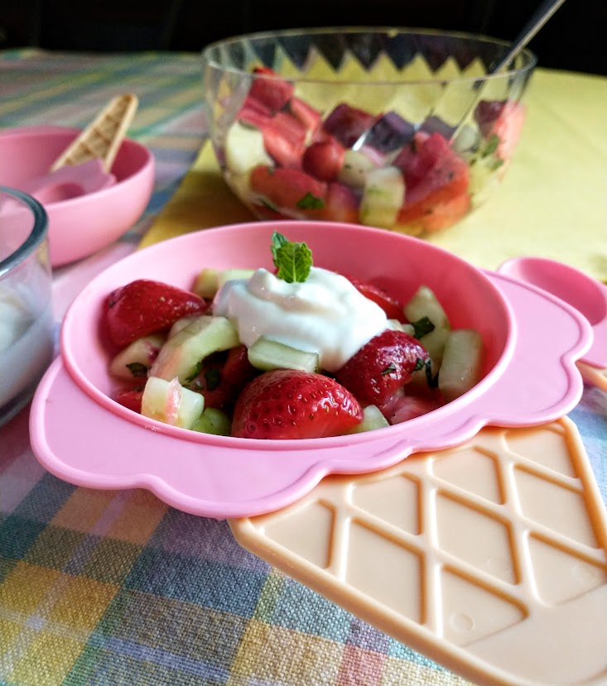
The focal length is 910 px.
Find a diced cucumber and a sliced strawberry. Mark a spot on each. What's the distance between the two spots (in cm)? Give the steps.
Diced cucumber: at (194, 347), depth ~ 26.3 cm
Sliced strawberry: at (293, 407), depth ~ 23.5 cm
Difference across the image ~ 3.3 cm
Depth difference = 26.3 - 23.5 = 2.8 cm
Straight-line distance = sqrt(difference across the image**2 + depth difference**2) = sqrt(3.3**2 + 2.8**2) = 4.3 cm
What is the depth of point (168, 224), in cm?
37.2
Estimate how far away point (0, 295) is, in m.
0.251
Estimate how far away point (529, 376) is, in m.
0.243
